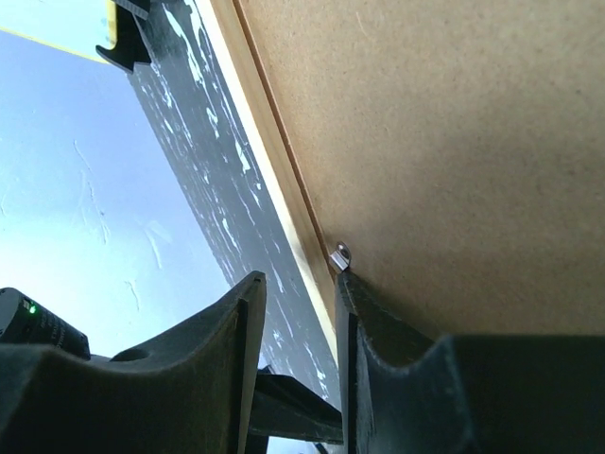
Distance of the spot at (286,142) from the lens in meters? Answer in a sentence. It's roughly 0.137 m from the lens.
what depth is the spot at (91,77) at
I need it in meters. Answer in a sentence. The spot at (91,77) sits about 0.605 m away.
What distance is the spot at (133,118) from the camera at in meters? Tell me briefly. 0.637 m, roughly.
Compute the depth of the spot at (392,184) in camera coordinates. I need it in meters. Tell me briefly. 0.097 m from the camera.
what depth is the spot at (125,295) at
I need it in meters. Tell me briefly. Looks like 0.684 m.
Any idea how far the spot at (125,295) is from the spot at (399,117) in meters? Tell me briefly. Best guess: 0.689 m.
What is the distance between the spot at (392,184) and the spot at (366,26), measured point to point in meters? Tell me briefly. Roughly 0.035 m.
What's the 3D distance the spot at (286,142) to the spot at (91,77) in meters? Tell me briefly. About 0.588 m, straight-line.
